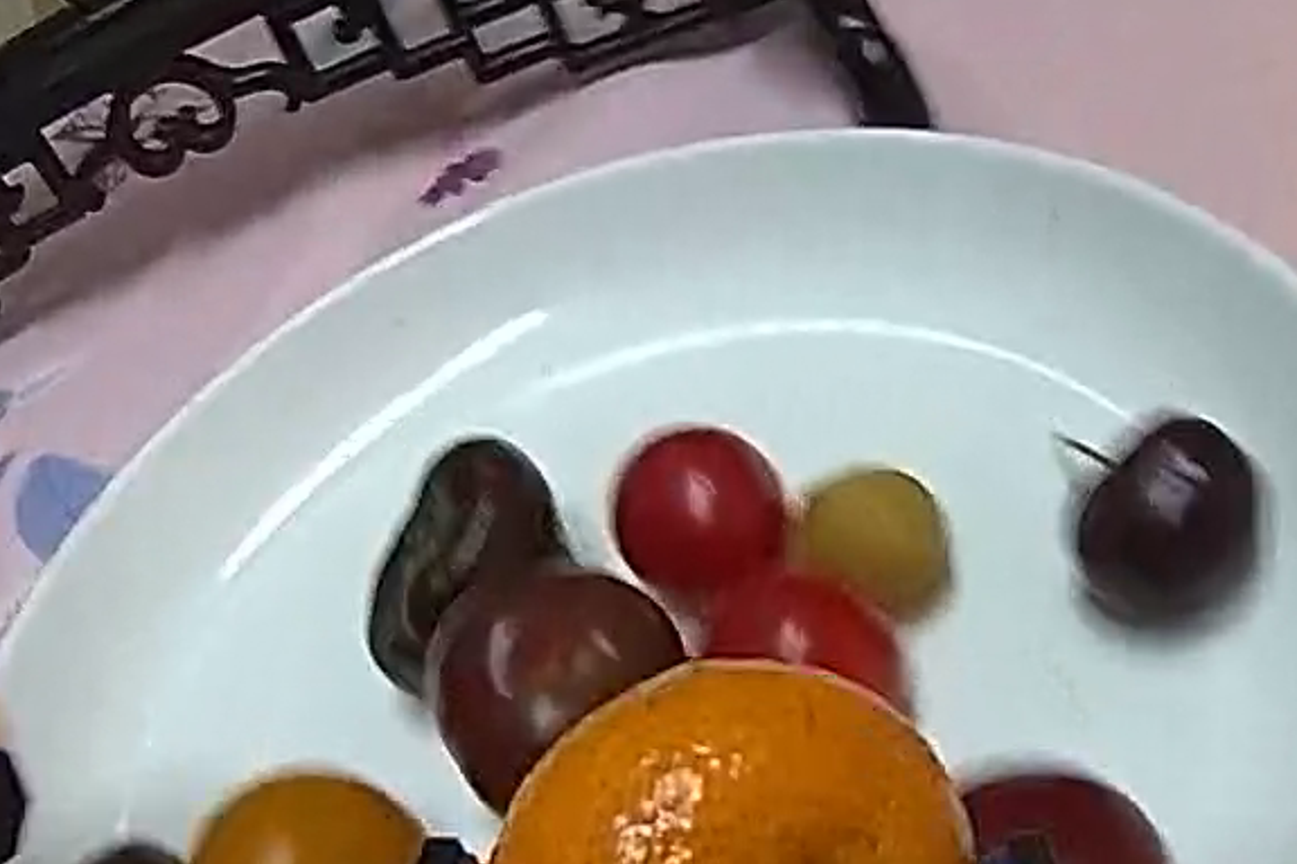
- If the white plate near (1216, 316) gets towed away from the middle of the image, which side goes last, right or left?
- Left
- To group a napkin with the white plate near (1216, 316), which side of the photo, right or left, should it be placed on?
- Right
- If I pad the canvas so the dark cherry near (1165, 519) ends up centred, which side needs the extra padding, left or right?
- Right
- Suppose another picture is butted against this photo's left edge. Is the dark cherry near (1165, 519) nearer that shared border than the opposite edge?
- No
